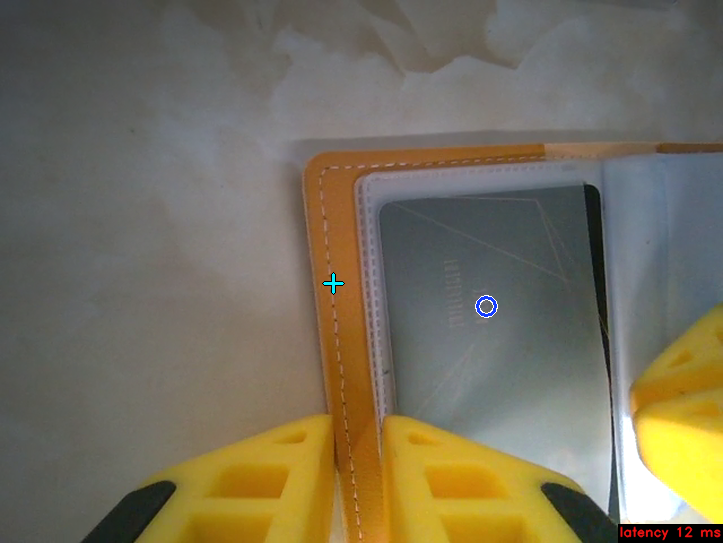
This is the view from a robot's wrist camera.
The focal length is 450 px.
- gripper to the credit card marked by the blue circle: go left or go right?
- Right for the credit card marked by the blue circle.
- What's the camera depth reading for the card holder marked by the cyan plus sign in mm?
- Maybe 91 millimetres.
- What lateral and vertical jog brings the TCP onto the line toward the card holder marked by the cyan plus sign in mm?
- The offset is 5 millimetres left and 31 millimetres up.
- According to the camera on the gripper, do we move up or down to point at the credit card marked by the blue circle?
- Go up to aim at the credit card marked by the blue circle.
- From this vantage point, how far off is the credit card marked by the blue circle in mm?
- The depth is 102 millimetres.
